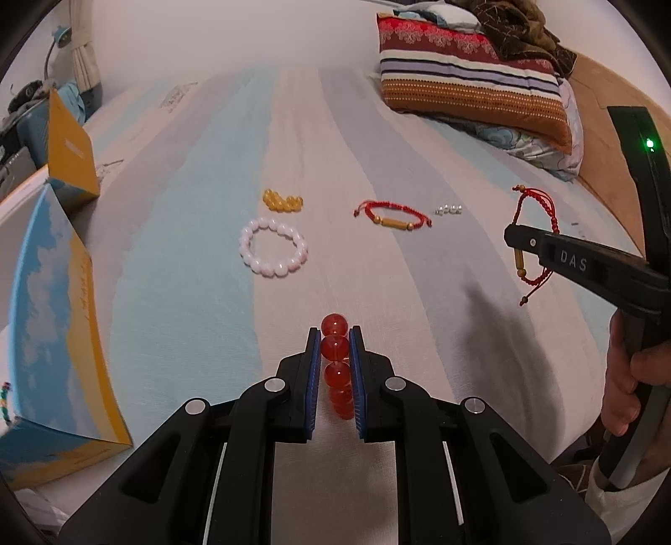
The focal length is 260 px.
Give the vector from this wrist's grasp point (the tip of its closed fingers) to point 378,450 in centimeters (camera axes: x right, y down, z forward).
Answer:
(3.2, 8.9, 2.0)

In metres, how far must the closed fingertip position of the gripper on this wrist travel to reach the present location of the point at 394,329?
0.096

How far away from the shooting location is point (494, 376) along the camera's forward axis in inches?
7.55

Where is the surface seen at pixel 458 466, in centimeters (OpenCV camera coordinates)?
(3.6, 5.5, 5.2)

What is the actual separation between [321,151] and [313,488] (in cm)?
45.1

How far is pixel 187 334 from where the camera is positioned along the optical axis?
0.183m

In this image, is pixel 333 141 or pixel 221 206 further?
pixel 333 141

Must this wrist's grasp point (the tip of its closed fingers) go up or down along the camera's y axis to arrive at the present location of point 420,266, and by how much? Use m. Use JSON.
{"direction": "up", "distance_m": 0.044}

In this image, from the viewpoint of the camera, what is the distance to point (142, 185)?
1.007 feet

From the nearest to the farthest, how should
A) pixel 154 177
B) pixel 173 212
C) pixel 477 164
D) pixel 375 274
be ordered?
pixel 375 274
pixel 173 212
pixel 154 177
pixel 477 164

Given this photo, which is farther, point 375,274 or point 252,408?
point 375,274

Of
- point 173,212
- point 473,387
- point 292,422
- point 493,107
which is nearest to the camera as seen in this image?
point 292,422

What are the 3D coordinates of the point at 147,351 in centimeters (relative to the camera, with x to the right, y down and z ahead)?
(-15.6, 6.3, 16.7)

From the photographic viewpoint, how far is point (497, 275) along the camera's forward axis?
26.6 cm

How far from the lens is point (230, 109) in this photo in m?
0.542

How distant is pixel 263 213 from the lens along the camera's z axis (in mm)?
281

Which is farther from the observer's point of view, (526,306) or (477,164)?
(477,164)

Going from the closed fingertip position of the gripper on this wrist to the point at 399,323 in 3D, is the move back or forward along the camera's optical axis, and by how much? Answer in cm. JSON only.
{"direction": "forward", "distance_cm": 8.4}

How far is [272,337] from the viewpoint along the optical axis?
19.3 cm

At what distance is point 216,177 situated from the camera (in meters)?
0.324

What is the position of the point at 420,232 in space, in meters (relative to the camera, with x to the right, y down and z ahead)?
(0.102, -0.050, 0.288)

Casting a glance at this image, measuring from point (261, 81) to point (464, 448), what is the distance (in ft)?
3.369

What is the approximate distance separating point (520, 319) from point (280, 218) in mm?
295

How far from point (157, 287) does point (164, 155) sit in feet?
1.085

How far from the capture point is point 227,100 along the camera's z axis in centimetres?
59.0

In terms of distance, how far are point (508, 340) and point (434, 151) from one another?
0.431 meters

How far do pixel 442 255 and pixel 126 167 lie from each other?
566 mm
